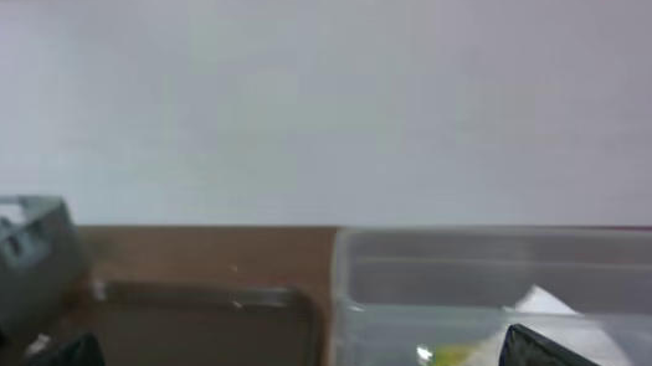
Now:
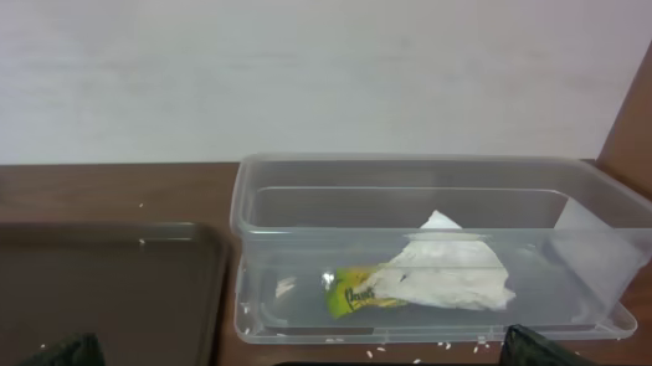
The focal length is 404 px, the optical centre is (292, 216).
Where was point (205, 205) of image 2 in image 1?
[294, 270]
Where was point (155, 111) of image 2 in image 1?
[249, 179]
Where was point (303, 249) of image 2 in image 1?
[403, 327]
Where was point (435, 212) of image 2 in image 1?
[533, 287]
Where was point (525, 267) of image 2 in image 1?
[650, 355]
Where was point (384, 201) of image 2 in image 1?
[479, 275]
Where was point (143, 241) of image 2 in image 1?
[239, 304]
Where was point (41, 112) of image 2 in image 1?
[152, 181]
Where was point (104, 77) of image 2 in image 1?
[207, 151]
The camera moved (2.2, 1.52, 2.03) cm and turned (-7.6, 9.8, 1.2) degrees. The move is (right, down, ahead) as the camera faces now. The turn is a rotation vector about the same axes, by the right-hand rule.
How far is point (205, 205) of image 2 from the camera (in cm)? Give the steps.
In image 1: (294, 270)
Lens distortion: small
Without the rotation = (294, 270) rotated by (7.6, -9.8, -1.2) degrees = (225, 217)
Parallax in x = 225 - 205 = 20 px
Pixels from centre = 225 - 292 = -67 px
Depth = (focal length * move right - pixels from centre * move ahead) / parallax = (404 * 2.2 - (-67) * 2.03) / 20 = (888.8 - (-136.01)) / 20 = 1024.81 / 20 = 51.2 cm
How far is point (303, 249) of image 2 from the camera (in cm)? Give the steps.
In image 1: (403, 327)
Lens distortion: small
Without the rotation = (403, 327) rotated by (7.6, -9.8, -1.2) degrees = (331, 267)
Parallax in x = 331 - 303 = 28 px
Pixels from centre = 331 - 292 = 39 px
Depth = (focal length * move right - pixels from centre * move ahead) / parallax = (404 * 2.2 - 39 * 2.03) / 28 = (888.8 - 79.17) / 28 = 809.63 / 28 = 28.9 cm
